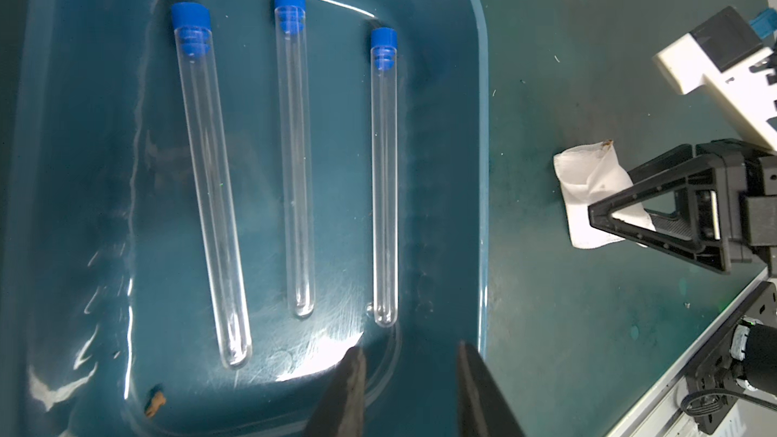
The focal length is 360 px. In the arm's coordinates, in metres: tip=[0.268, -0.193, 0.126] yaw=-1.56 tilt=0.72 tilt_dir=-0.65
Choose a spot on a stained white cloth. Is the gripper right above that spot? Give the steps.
Stained white cloth: pixel (582, 179)
Spot straight below the gripper: (310, 284)
Offset right in the picture ~ 0.198 m
Offset up in the picture ~ 0.056 m
Picture right, in the arm's axes = (cos(yaw), sin(yaw)) = (cos(-1.56), sin(-1.56)) = (0.011, -1.000)
Picture up, in the arm's axes = (-sin(yaw), cos(yaw)) = (1.000, 0.011)
Move = offset right * picture right + offset up * picture up = 0.198 * (0.011, -1.000) + 0.056 * (1.000, 0.011) = (0.058, -0.197) m
New position = tip + move = (0.268, -0.193) + (0.058, -0.197) = (0.326, -0.390) m
Distance to move = sqrt(0.058**2 + (-0.197)**2) = 0.205 m
Lined up (within 0.02 m)? 0.205 >= 0.02, so no
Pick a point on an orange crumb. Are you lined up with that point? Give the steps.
Orange crumb: pixel (155, 401)
Spot straight below the gripper: (310, 284)
Offset right in the picture ~ -0.066 m
Offset up in the picture ~ -0.040 m
Picture right, in the arm's axes = (cos(yaw), sin(yaw)) = (cos(-1.56), sin(-1.56)) = (0.011, -1.000)
Picture up, in the arm's axes = (-sin(yaw), cos(yaw)) = (1.000, 0.011)
Move = offset right * picture right + offset up * picture up = -0.066 * (0.011, -1.000) + (-0.040) * (1.000, 0.011) = (-0.041, 0.066) m
New position = tip + move = (0.268, -0.193) + (-0.041, 0.066) = (0.227, -0.127) m
Distance to move = sqrt((-0.041)**2 + 0.066**2) = 0.078 m
Lined up (within 0.02 m)? 0.078 >= 0.02, so no
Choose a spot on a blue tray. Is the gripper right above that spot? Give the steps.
Blue tray: pixel (82, 134)
Spot straight below the gripper: (310, 284)
Offset right in the picture ~ -0.088 m
Offset up in the picture ~ 0.063 m
Picture right, in the arm's axes = (cos(yaw), sin(yaw)) = (cos(-1.56), sin(-1.56)) = (0.011, -1.000)
Picture up, in the arm's axes = (-sin(yaw), cos(yaw)) = (1.000, 0.011)
Move = offset right * picture right + offset up * picture up = -0.088 * (0.011, -1.000) + 0.063 * (1.000, 0.011) = (0.062, 0.089) m
New position = tip + move = (0.268, -0.193) + (0.062, 0.089) = (0.330, -0.104) m
Distance to move = sqrt(0.062**2 + 0.089**2) = 0.108 m
Lined up (within 0.02 m)? 0.108 >= 0.02, so no
